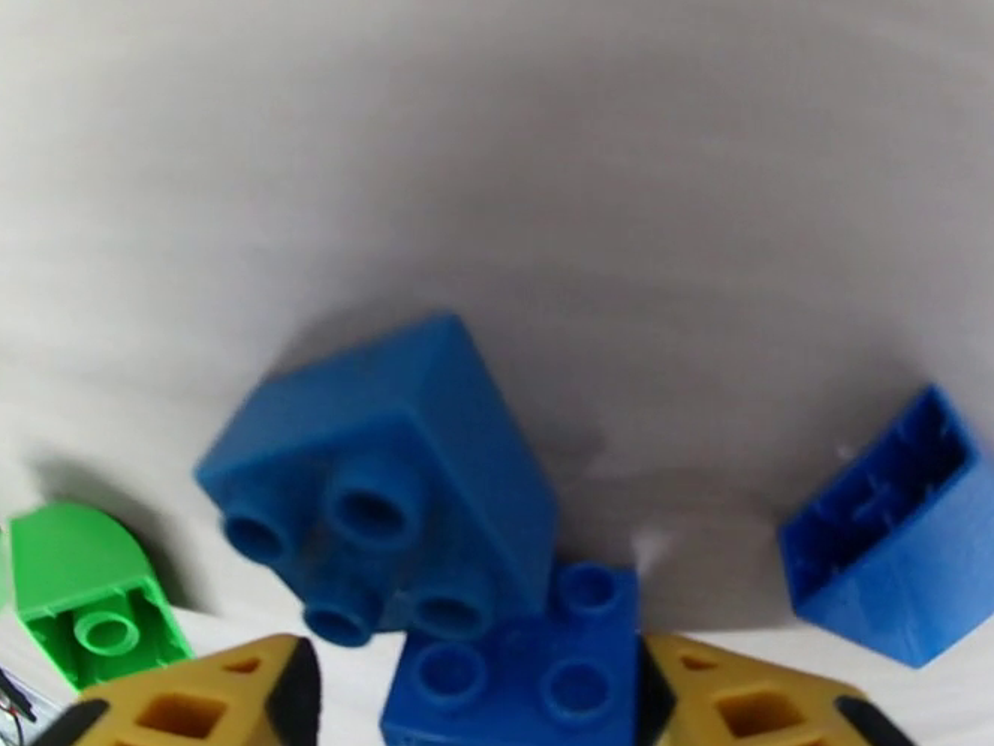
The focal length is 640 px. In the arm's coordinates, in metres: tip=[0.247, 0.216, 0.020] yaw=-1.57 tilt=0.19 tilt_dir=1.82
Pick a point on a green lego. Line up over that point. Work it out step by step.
Green lego: pixel (92, 605)
Spot straight below the gripper: (493, 670)
Gap right in the image: about -0.078 m
Gap up in the image: about -0.003 m
Image right, in the arm's axes = (cos(yaw), sin(yaw)) = (cos(-1.57), sin(-1.57)) = (0.001, -1.000)
Image up, in the arm's axes = (-sin(yaw), cos(yaw)) = (1.000, 0.001)
Move = gap right * image right + gap up * image up = -0.078 * (0.001, -1.000) + (-0.003) * (1.000, 0.001) = (-0.003, 0.078) m
Goal = tip + move = (0.247, 0.216) + (-0.003, 0.078) = (0.244, 0.294) m
Length of the move = sqrt((-0.003)^2 + 0.078^2) = 0.078 m
Lined up before moving (within 0.02 m)? 0.078 >= 0.02, so no
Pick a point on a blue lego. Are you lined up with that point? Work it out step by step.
Blue lego: pixel (374, 472)
Spot straight below the gripper: (493, 670)
Gap right in the image: about -0.010 m
Gap up in the image: about 0.050 m
Image right, in the arm's axes = (cos(yaw), sin(yaw)) = (cos(-1.57), sin(-1.57)) = (0.001, -1.000)
Image up, in the arm's axes = (-sin(yaw), cos(yaw)) = (1.000, 0.001)
Move = gap right * image right + gap up * image up = -0.010 * (0.001, -1.000) + 0.050 * (1.000, 0.001) = (0.050, 0.010) m
Goal = tip + move = (0.247, 0.216) + (0.050, 0.010) = (0.297, 0.226) m
Length of the move = sqrt(0.050^2 + 0.010^2) = 0.051 m
Lined up (within 0.02 m)? 0.051 >= 0.02, so no
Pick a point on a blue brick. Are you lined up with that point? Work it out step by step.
Blue brick: pixel (536, 697)
Spot straight below the gripper: (493, 670)
Gap right in the image: about 0.007 m
Gap up in the image: about 0.018 m, after correcting for the viewing angle (in raw pixels, the point is below the landing spot)
Image right, in the arm's axes = (cos(yaw), sin(yaw)) = (cos(-1.57), sin(-1.57)) = (0.001, -1.000)
Image up, in the arm's axes = (-sin(yaw), cos(yaw)) = (1.000, 0.001)
Move = gap right * image right + gap up * image up = 0.007 * (0.001, -1.000) + 0.018 * (1.000, 0.001) = (0.018, -0.007) m
Goal = tip + move = (0.247, 0.216) + (0.018, -0.007) = (0.265, 0.209) m
Length of the move = sqrt(0.018^2 + (-0.007)^2) = 0.019 m
Lined up (within 0.02 m)? 0.019 < 0.02, so yes
